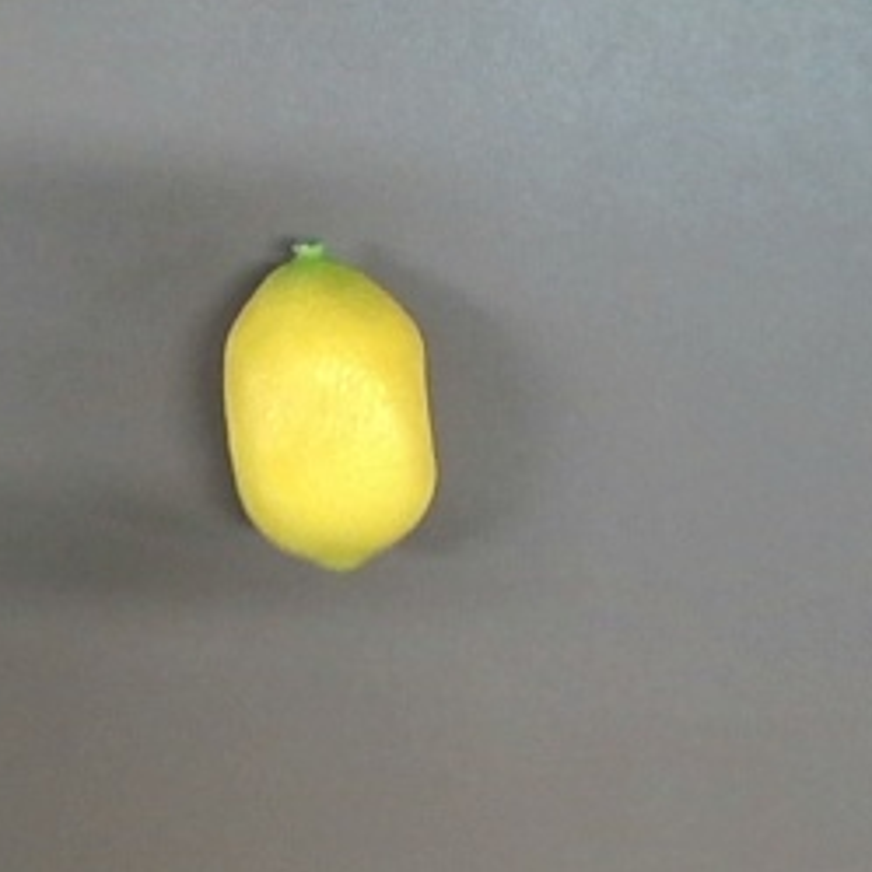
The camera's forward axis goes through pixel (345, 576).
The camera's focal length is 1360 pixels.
Please provide the camera-relative position of the lemon as an (x, y, z) triple in inches, using the convention x right, y down, z forward.
(-0.1, -1.3, 14.4)
